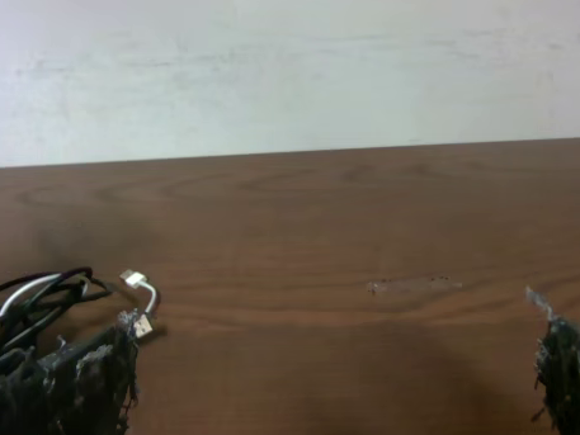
<question>I need to know which of the surface at column 198, row 420 and the surface at column 171, row 179 is farther from the camera.</question>
<answer>surface at column 171, row 179</answer>
<question>distance from the surface at column 159, row 170 to the pale wall at column 330, row 64? (Unit: m) No need to be exact.</question>
<answer>0.29</answer>
<question>Which is nearer to us in this shot, the surface at column 476, row 14 or the surface at column 292, row 251?</question>
<answer>surface at column 292, row 251</answer>
<question>So how far away from us is the surface at column 159, row 170 in this picture? (Unit: m) No need to be exact.</question>
<answer>0.62</answer>
<question>Is the pale wall at column 330, row 64 further away from the camera than the surface at column 112, row 393? Return a boolean.</question>
<answer>True</answer>
<question>What's the camera depth reading for the surface at column 342, row 97? (Unit: m) No need to be exact.</question>
<answer>0.57</answer>
